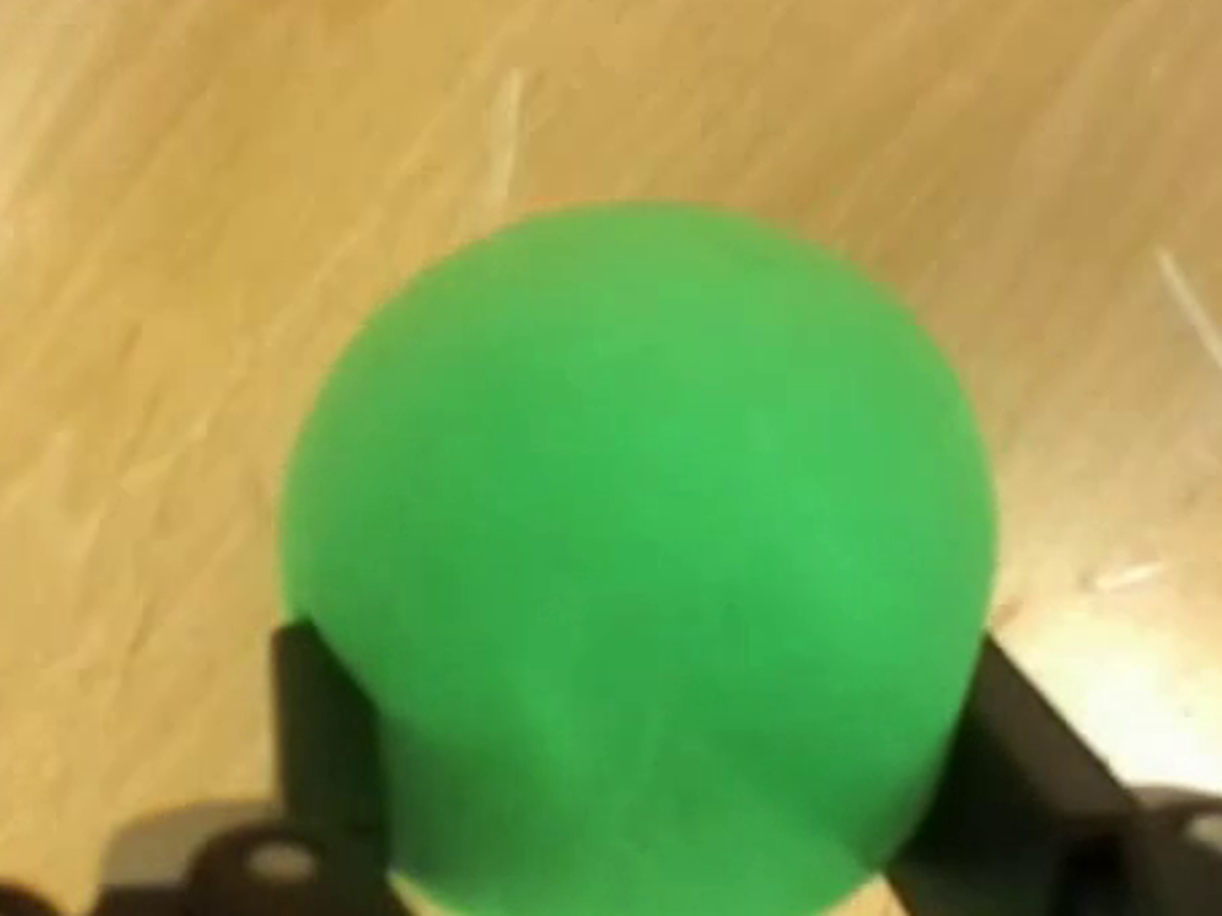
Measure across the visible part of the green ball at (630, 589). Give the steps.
True span ≈ 4.9 cm
Opposite edges: (373, 699), (978, 441)
Span in pixels = √((978 − 373)² + (699 − 441)²) = 658 px
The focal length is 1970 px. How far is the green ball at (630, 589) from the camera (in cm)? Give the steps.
Depth = focal length × true span ÷ span in pixels = 1970 × 4.9 ÷ 658 = 14.7 cm
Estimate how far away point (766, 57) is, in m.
0.20
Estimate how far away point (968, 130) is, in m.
0.20
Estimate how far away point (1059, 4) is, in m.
0.20
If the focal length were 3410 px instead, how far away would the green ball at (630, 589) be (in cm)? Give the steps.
Depth = focal length × true span ÷ span in pixels = 3410 × 4.9 ÷ 658 = 25.4 cm
